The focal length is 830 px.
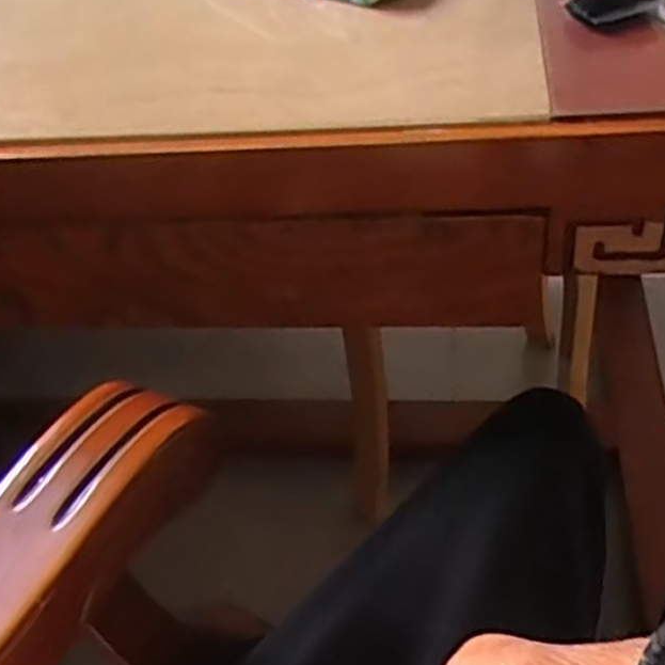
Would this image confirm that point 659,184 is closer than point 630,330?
Yes

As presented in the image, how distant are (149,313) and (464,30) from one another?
0.253m

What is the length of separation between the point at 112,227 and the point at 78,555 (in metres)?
0.195

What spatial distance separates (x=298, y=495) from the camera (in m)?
1.014

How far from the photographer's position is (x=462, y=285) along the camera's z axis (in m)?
0.456

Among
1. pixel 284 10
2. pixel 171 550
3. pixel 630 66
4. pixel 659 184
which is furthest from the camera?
pixel 171 550

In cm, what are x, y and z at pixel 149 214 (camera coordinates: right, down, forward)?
(-9.8, -6.4, 45.0)

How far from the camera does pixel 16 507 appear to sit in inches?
13.67

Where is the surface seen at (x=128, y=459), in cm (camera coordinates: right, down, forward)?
(-8.7, 5.4, 36.2)

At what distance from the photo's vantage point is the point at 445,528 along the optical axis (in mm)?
500

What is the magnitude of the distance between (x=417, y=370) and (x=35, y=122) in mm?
935

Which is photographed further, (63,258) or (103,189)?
(63,258)

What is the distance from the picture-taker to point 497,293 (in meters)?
0.454

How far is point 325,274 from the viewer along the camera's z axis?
0.468 meters

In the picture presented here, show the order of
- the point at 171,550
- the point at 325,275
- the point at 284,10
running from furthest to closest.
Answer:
the point at 171,550, the point at 284,10, the point at 325,275

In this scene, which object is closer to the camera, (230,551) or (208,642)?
(208,642)

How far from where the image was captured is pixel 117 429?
375 millimetres

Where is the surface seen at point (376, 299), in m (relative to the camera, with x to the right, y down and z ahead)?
(0.025, -0.019, 0.473)

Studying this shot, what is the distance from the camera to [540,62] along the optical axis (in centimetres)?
43.5

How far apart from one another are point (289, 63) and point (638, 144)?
310 millimetres

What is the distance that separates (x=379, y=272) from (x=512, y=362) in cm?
90.1

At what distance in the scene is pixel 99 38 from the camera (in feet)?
1.693

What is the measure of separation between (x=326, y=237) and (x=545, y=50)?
0.501 ft
